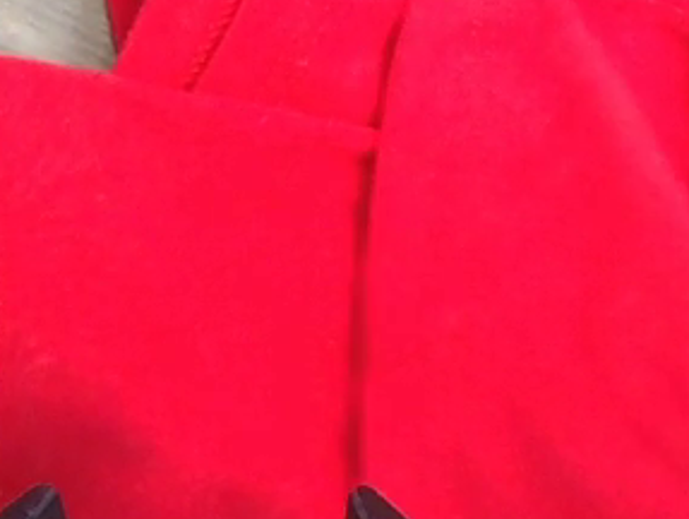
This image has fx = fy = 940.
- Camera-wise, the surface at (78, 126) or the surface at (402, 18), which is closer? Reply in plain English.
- The surface at (78, 126) is closer to the camera.
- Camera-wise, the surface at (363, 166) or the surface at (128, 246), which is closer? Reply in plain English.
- The surface at (128, 246) is closer to the camera.
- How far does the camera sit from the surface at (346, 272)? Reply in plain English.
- About 0.214 m.
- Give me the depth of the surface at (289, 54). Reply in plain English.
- 0.208 m, roughly.
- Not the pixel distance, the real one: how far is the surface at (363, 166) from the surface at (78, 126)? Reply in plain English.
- Somewhere around 0.067 m.
